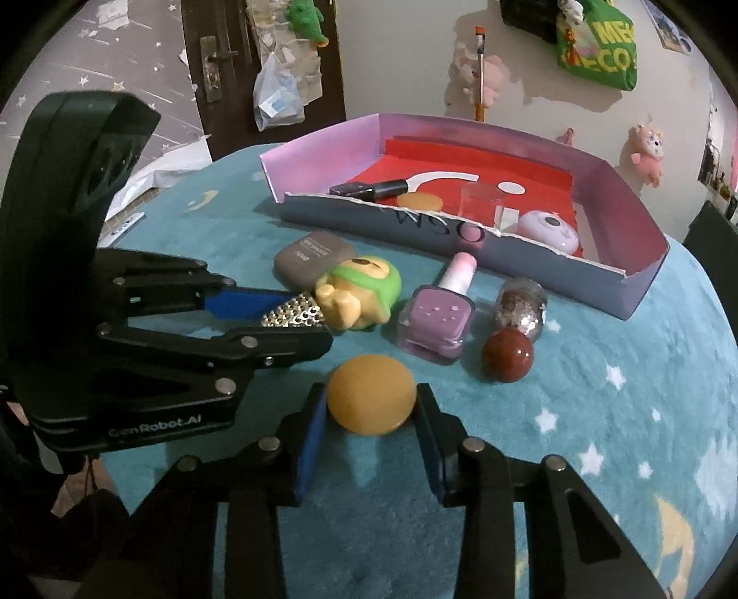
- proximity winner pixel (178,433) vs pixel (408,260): pixel (178,433)
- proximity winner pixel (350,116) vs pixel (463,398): pixel (463,398)
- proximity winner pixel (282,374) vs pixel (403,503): pixel (403,503)
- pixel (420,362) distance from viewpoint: 0.140 m
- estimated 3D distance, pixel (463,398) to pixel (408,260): 0.107 m
